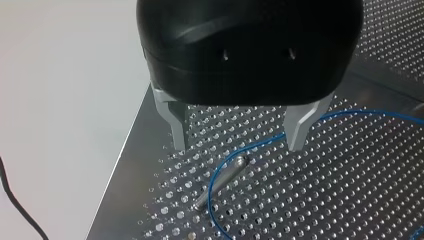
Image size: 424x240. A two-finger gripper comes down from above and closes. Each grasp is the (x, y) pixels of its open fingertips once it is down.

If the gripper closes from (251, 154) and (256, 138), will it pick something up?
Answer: No

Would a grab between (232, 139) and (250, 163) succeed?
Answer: Yes

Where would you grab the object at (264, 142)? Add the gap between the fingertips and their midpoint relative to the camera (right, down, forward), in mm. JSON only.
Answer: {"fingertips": [[250, 138], [258, 155]], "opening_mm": 28, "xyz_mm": [56, 25, 440]}

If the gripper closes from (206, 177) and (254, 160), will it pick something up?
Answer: Yes

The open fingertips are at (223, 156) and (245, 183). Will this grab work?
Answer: Yes

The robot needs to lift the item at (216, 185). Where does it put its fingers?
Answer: [[227, 159], [236, 183]]

